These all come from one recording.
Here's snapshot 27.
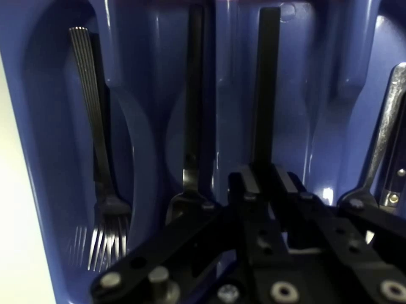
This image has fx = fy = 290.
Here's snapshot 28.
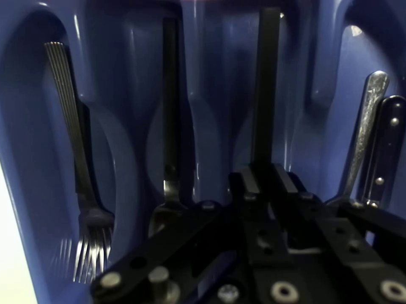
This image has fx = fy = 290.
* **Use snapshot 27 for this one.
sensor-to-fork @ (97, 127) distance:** 22.4 cm.
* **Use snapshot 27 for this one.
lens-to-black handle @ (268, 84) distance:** 15.8 cm.
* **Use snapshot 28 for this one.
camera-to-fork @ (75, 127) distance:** 22.2 cm.
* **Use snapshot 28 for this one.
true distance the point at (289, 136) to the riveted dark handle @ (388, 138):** 6.4 cm.
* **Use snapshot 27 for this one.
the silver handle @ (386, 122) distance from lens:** 20.0 cm.
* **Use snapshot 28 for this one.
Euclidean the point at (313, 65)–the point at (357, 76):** 4.8 cm.
